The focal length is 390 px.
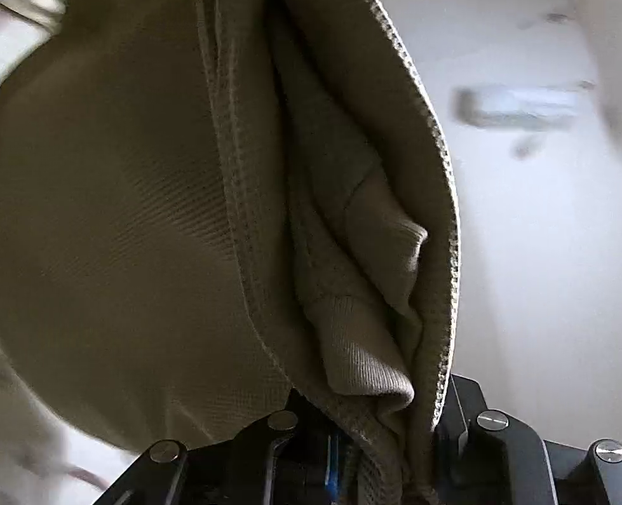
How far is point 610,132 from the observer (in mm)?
904

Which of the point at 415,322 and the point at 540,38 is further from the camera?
the point at 540,38

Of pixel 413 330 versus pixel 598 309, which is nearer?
pixel 413 330

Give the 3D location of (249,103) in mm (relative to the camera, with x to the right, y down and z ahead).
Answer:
(-12, -27, 67)

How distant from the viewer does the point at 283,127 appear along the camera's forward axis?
0.07 m

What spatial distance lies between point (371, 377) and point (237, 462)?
32mm

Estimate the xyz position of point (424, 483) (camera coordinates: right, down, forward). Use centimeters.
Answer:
(2.3, 5.1, 7.3)

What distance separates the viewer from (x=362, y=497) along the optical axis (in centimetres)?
7.9

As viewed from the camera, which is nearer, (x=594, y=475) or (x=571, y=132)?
(x=594, y=475)

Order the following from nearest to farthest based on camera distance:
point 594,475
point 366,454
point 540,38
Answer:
point 594,475, point 366,454, point 540,38

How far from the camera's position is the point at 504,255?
3.523 ft

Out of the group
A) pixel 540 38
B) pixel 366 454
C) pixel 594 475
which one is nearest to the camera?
pixel 594 475

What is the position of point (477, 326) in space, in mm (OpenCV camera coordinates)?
(507, 234, 1121)

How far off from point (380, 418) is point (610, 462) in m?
0.05

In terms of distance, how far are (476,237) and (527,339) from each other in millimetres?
369

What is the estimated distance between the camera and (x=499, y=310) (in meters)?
1.09

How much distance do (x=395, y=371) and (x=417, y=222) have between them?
29 mm

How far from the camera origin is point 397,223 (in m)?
0.07

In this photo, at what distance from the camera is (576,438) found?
103.2 centimetres

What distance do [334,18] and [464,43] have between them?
124.8cm

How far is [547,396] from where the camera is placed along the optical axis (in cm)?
106.2

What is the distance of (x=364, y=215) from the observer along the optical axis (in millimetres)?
71

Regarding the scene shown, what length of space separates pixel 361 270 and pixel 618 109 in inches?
50.56
